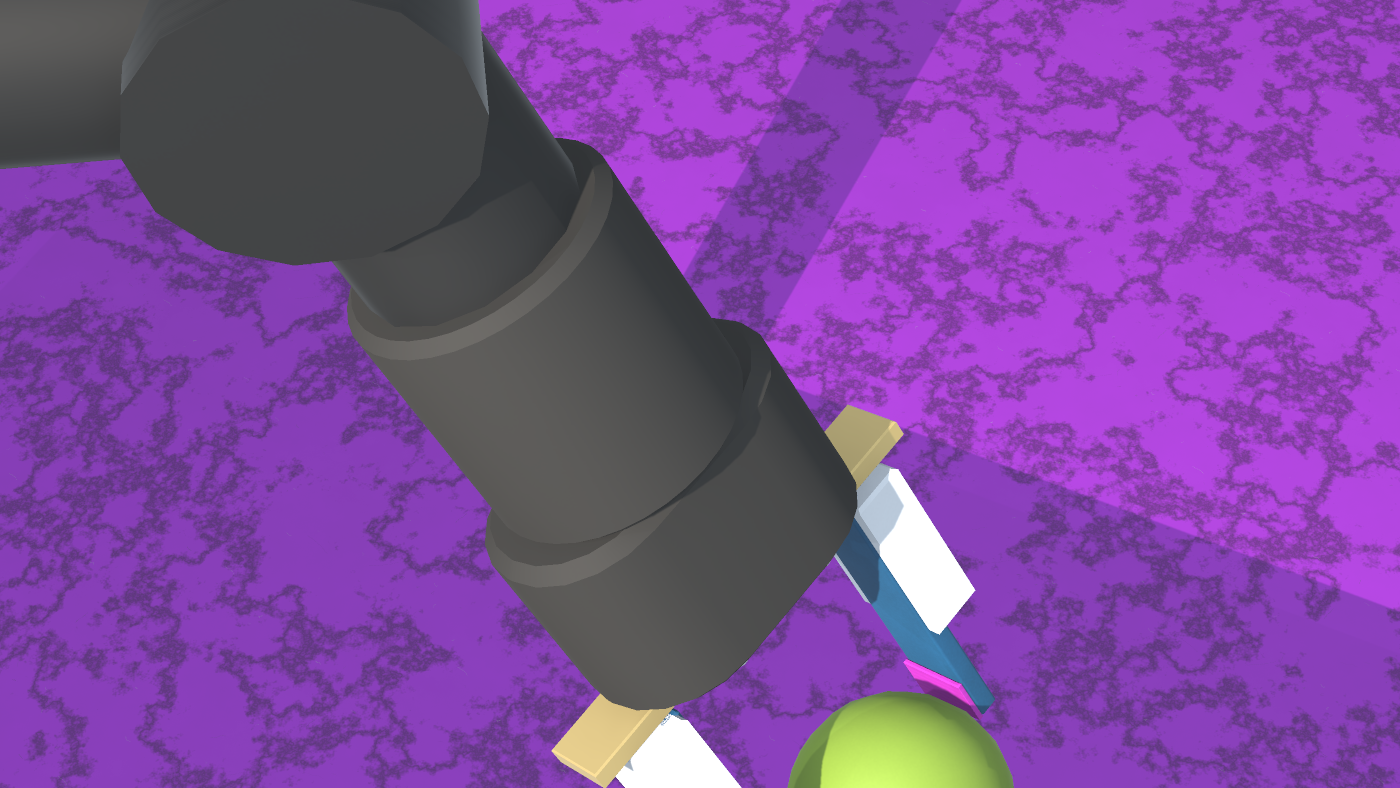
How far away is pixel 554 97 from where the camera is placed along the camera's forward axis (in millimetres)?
2276

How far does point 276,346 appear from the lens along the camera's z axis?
2.081m

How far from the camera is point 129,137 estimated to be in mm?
486

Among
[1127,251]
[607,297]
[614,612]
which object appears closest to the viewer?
[607,297]

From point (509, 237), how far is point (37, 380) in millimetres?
1619

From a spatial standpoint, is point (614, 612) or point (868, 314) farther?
point (868, 314)

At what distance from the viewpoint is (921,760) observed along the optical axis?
668mm

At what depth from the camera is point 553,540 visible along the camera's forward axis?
22.88 inches

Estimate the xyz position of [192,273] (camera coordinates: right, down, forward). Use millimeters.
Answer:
(-448, -106, 2141)

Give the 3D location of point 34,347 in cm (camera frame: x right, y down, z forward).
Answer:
(-57.3, -4.0, 208.9)

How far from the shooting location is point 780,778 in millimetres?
1785

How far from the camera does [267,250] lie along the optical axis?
515 mm

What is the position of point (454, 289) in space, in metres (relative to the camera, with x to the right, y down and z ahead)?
(-0.054, -0.023, 0.534)

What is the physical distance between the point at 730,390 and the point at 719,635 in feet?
0.209

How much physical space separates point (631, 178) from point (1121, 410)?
1.643ft

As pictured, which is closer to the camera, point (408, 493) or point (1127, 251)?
point (408, 493)

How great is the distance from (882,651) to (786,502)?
1268mm

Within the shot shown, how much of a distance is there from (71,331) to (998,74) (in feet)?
2.880

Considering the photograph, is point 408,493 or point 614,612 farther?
point 408,493

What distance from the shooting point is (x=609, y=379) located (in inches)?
21.68

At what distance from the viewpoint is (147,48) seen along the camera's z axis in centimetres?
47.3

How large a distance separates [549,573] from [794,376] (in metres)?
1.463

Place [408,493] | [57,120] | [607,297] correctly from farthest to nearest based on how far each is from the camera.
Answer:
[408,493] > [607,297] > [57,120]
